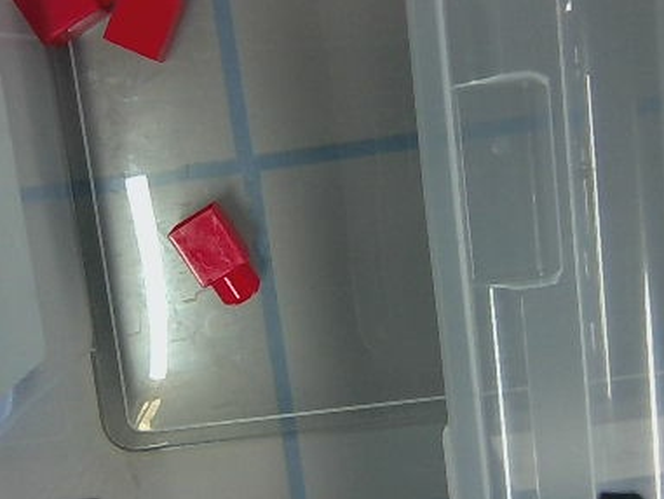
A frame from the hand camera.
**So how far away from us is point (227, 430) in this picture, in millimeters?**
Approximately 502 mm

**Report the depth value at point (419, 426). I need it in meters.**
Approximately 0.506 m

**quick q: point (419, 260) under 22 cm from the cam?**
No

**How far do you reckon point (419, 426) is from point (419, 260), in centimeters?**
Approximately 10.3 cm

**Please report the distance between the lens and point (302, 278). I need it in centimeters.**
Approximately 48.8 cm

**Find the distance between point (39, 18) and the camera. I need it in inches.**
Approximately 16.4 in

